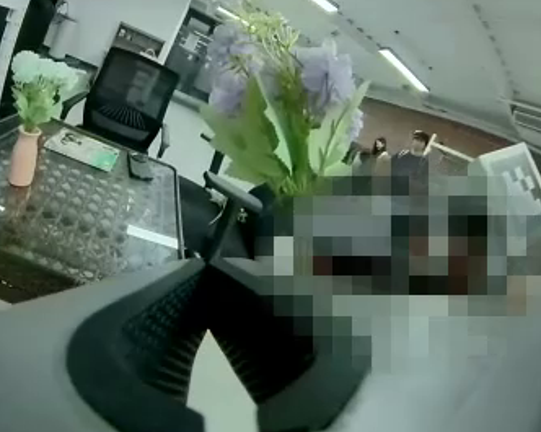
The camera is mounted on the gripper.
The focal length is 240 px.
Distance from camera: which is greater, the spot at pixel x=245, y=59 or the spot at pixel x=170, y=232?
spot at pixel x=170, y=232
If I'm looking through this camera, how far away is the spot at pixel x=227, y=92 in cm? Just the number.
16.4
Range to the spot at pixel x=75, y=43 in cm? Just the number.
245.6
How much farther into the scene does the spot at pixel x=401, y=13 lie than the spot at pixel x=126, y=61 in cm? Just the number.
125.0
